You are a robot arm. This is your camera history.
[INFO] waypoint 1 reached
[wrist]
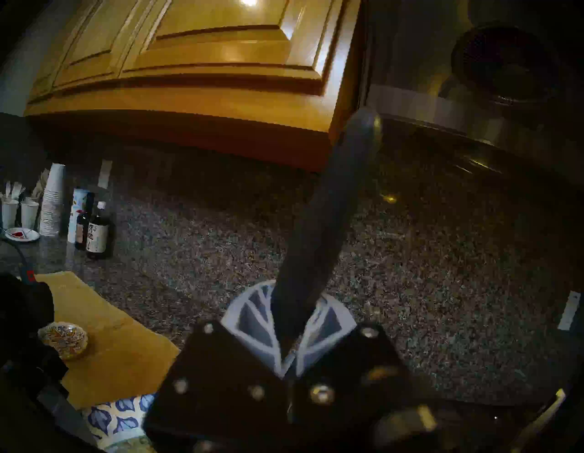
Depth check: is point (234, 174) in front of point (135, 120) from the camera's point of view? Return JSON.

{"estimate": false}

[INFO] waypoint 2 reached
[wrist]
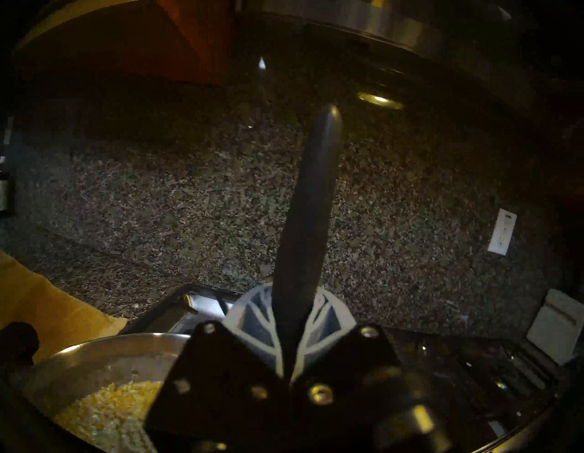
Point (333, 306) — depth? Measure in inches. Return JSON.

{"estimate_in": 3.8}

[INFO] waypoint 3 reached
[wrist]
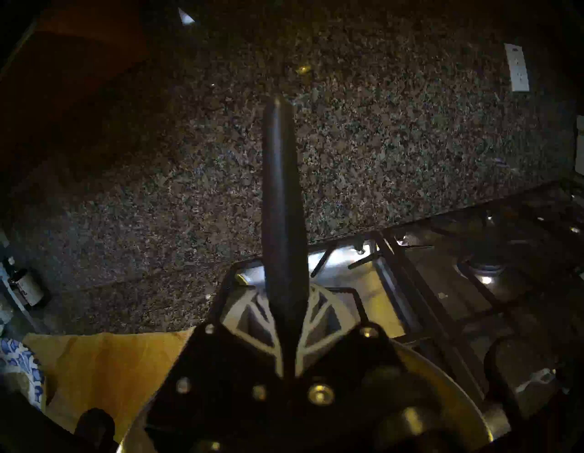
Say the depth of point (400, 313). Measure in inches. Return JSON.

{"estimate_in": 10.6}

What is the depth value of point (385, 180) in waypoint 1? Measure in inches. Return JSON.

{"estimate_in": 20.3}

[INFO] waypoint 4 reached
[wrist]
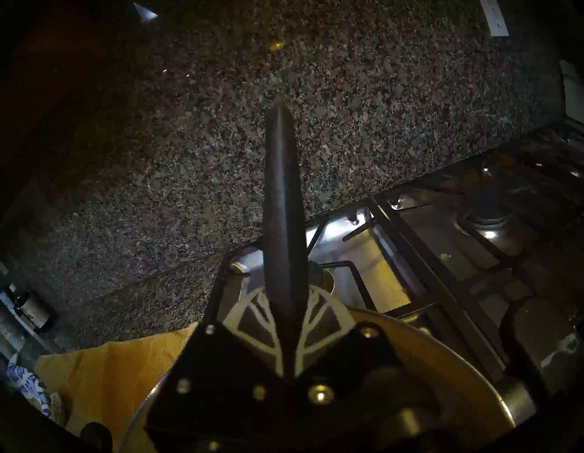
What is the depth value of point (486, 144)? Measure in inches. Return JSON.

{"estimate_in": 17.1}

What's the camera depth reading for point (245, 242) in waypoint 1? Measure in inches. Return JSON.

{"estimate_in": 24.2}

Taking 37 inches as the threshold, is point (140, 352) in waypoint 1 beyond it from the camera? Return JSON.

{"estimate": false}

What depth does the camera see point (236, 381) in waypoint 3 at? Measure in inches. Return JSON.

{"estimate_in": 2.3}

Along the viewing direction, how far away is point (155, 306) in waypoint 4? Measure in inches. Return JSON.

{"estimate_in": 17.5}

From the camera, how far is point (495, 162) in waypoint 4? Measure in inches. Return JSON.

{"estimate_in": 14.3}

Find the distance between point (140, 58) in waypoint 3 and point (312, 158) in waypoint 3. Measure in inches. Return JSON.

{"estimate_in": 14.7}

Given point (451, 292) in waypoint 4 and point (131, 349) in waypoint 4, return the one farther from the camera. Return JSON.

{"estimate": "point (131, 349) in waypoint 4"}

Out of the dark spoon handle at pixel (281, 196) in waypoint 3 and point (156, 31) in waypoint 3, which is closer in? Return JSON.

{"estimate": "dark spoon handle at pixel (281, 196) in waypoint 3"}

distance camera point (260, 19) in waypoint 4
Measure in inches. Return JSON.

{"estimate_in": 12.1}

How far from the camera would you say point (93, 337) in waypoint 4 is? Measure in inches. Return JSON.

{"estimate_in": 17.0}

